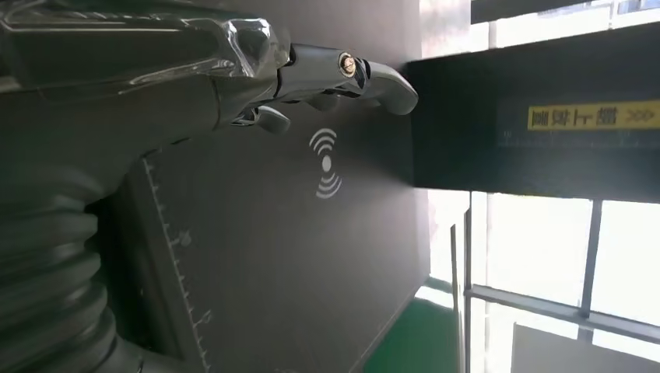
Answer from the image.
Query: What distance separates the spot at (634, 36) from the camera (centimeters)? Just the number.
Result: 26.3
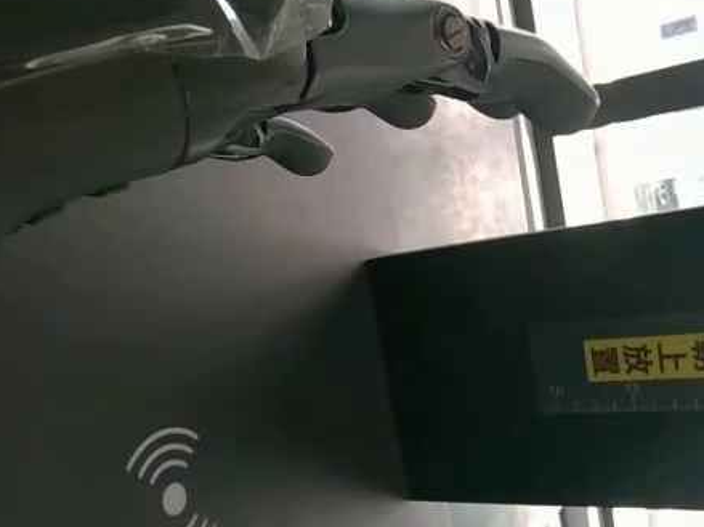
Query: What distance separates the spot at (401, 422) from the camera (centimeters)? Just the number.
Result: 41.8
